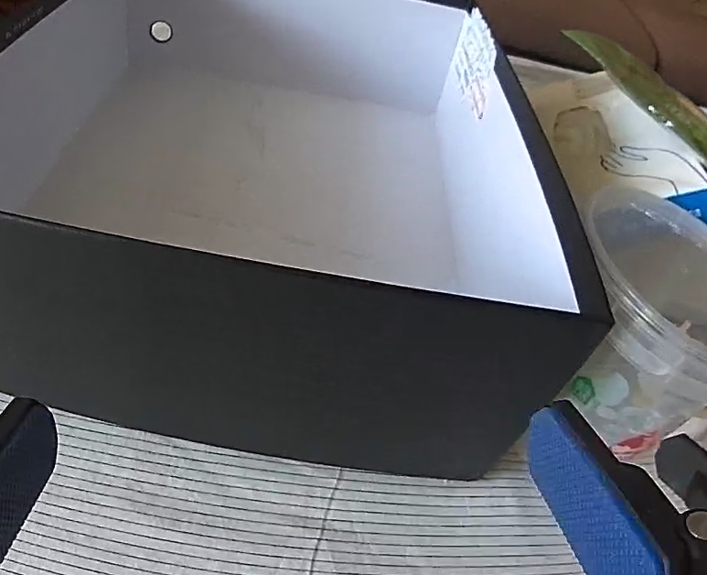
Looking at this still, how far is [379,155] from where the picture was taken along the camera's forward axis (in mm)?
415

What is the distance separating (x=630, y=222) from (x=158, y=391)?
0.21 metres

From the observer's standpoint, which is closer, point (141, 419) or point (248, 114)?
point (141, 419)

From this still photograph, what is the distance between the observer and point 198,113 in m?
0.40

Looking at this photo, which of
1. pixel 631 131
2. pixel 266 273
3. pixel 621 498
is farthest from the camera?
pixel 631 131

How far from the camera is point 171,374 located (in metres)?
0.20

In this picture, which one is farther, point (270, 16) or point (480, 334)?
point (270, 16)

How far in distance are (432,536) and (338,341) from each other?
0.12 meters

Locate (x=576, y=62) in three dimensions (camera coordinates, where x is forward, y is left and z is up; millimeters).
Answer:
(1020, -465, 442)

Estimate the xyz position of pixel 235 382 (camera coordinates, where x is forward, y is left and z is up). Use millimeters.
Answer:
(197, 42, -34)

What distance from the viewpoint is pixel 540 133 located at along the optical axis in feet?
0.83

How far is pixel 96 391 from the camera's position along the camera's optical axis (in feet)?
0.69

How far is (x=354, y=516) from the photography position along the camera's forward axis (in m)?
0.23

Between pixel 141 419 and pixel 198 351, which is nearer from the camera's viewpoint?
pixel 198 351

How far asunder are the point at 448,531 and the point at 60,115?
13.16 inches

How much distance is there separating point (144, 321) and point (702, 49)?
4.461ft

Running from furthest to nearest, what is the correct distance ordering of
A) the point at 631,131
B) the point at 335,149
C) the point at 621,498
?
the point at 335,149
the point at 631,131
the point at 621,498

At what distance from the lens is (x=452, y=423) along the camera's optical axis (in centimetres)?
21.1

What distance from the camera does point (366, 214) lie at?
365 mm

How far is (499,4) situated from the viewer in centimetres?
97.4

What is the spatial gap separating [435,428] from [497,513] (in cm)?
6.8

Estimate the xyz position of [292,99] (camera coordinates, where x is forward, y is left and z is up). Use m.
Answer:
(0.446, 0.049, 0.155)

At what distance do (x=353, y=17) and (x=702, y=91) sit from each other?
41.66 inches
